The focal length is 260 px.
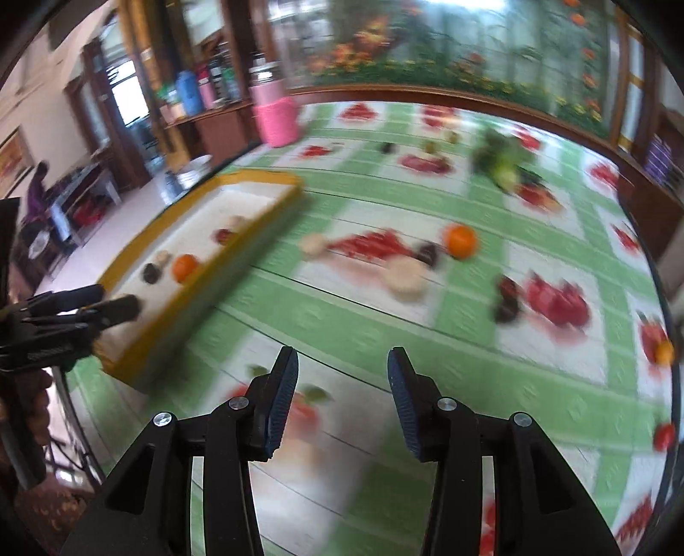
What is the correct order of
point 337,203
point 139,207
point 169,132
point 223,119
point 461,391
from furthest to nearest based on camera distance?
1. point 139,207
2. point 169,132
3. point 223,119
4. point 337,203
5. point 461,391

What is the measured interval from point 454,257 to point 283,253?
6.80 inches

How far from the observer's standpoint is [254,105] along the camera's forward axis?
3.872 feet

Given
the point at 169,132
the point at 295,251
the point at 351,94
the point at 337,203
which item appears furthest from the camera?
the point at 169,132

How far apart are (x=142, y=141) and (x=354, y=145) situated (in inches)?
182.79

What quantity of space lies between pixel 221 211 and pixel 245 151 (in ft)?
0.75

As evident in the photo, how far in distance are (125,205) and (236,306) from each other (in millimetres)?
3602

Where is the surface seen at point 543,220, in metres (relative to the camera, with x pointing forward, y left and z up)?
(0.262, -0.270, 0.086)

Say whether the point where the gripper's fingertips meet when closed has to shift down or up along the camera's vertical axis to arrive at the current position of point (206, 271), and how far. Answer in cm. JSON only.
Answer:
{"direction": "up", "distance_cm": 4.9}

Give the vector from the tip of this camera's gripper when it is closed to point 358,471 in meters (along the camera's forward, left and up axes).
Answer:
(0.009, -0.011, -0.083)

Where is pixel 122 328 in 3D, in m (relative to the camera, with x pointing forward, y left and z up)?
(0.230, 0.259, -0.051)

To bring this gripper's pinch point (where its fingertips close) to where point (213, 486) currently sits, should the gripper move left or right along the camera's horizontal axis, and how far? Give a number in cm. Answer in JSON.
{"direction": "left", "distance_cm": 3.0}

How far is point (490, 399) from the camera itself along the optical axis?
0.507 ft

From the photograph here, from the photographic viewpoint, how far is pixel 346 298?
0.742ft

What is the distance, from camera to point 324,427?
15.9 centimetres

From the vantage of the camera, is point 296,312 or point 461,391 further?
point 296,312

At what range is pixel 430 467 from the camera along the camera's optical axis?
0.13 metres

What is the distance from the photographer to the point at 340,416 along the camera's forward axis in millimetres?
164

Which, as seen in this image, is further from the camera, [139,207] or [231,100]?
[139,207]

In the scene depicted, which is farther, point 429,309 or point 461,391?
point 429,309

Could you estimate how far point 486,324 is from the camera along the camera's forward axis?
0.629 ft

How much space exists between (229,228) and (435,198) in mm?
256

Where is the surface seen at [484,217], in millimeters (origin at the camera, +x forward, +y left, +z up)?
(272, -172, 80)

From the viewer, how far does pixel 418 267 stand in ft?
0.66

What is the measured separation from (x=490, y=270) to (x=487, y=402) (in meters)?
0.13

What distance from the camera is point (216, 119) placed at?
4.052 ft

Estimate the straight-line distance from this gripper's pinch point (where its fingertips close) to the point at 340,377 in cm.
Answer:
6.1
